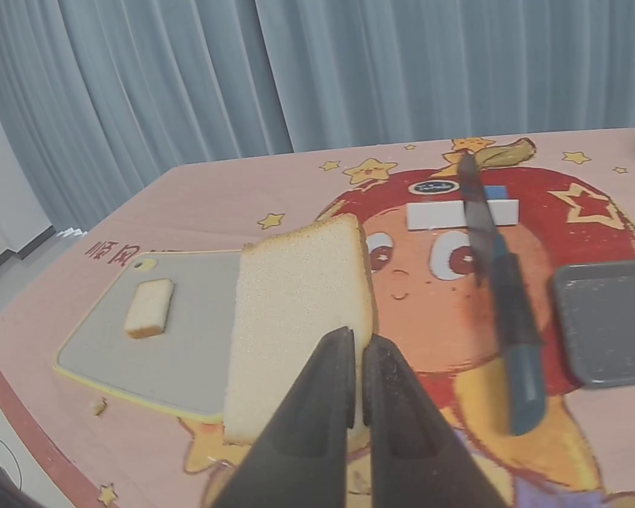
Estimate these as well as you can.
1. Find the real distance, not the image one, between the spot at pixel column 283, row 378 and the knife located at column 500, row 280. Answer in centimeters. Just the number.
14.8
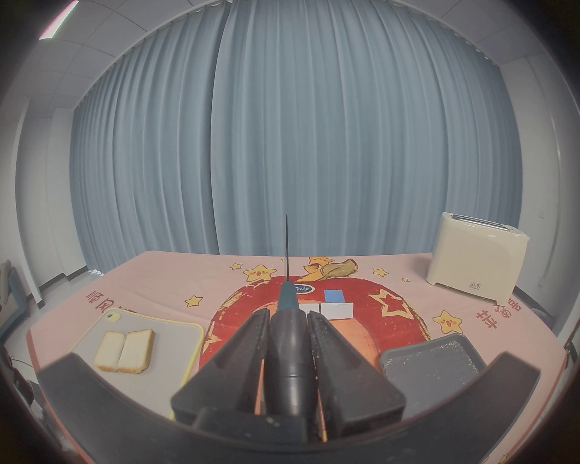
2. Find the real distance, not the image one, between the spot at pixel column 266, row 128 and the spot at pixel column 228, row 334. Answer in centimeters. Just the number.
98.4
